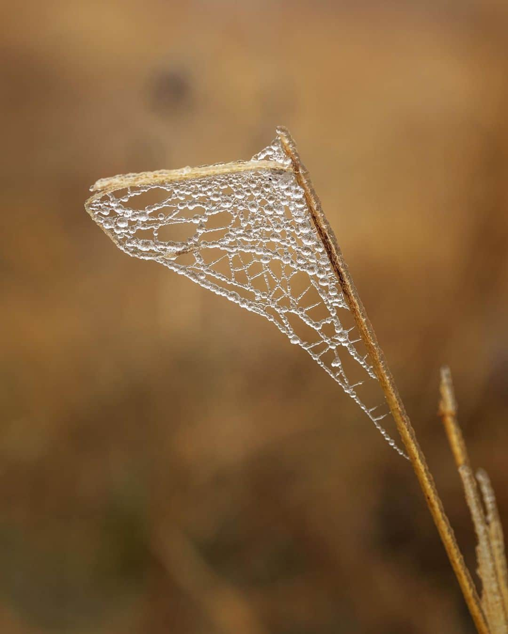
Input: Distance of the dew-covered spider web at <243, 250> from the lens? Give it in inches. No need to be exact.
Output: 4 in
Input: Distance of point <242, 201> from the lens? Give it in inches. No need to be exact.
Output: 3 in
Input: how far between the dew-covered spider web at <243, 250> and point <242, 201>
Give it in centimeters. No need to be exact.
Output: 1 cm
